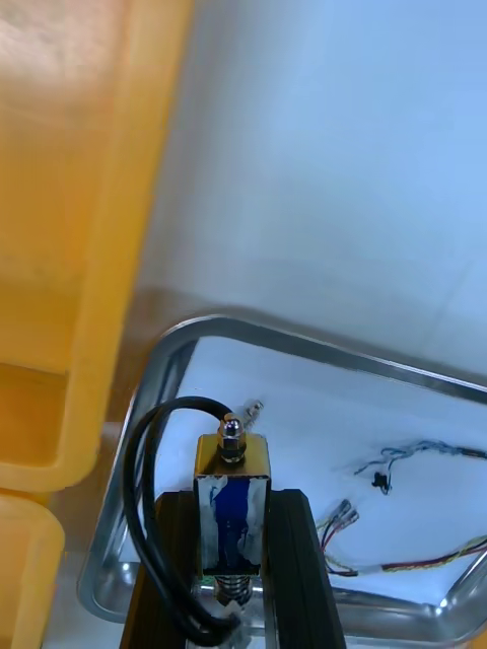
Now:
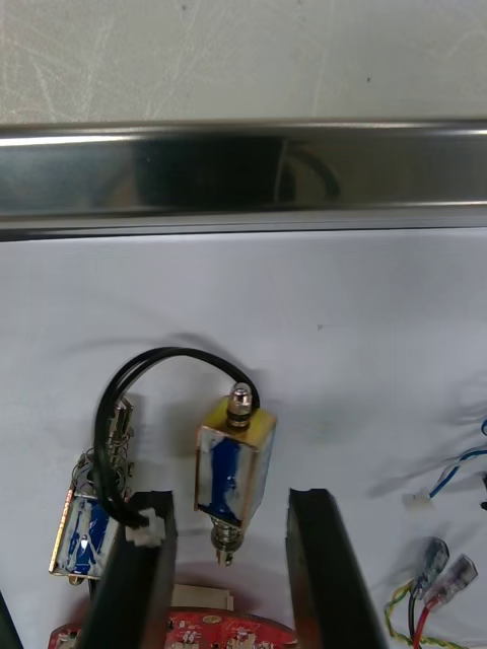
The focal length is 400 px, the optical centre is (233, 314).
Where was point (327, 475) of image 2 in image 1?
[317, 455]
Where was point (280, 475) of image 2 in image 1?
[299, 450]
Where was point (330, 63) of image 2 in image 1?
[375, 318]
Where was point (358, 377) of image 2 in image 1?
[345, 418]
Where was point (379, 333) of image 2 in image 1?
[358, 404]
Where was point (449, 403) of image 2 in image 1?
[373, 437]
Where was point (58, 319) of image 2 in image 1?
[253, 368]
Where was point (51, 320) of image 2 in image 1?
[251, 367]
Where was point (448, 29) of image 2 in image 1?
[411, 319]
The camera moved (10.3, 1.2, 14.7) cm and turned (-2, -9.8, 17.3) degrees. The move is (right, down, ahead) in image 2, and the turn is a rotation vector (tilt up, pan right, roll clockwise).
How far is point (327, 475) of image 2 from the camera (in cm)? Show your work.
Same point in image 1: (317, 455)
Lens distortion: small
Corrected for the turn = (317, 455) rotated by (2, 9.8, -17.3) degrees = (429, 404)
Parallax in x = 429 − 327 = 102 px
Pixels from centre = 429 − 233 = 196 px
Depth = (focal length × move right − pixels from centre × move ahead) ÷ parallax = (400 × 10.3 − 196 × 14.7) ÷ 102 = (4120 − 2881.2) ÷ 102 = 1238.8 ÷ 102 = 12.1 cm
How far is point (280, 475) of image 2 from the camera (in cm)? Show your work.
Same point in image 1: (299, 450)
Lens distortion: small
Corrected for the turn = (299, 450) rotated by (2, 9.8, -17.3) degrees = (408, 404)
Parallax in x = 408 − 280 = 128 px
Pixels from centre = 408 − 233 = 175 px
Depth = (focal length × move right − pixels from centre × move ahead) ÷ parallax = (400 × 10.3 − 175 × 14.7) ÷ 128 = (4120 − 2572.5) ÷ 128 = 1547.5 ÷ 128 = 12.1 cm
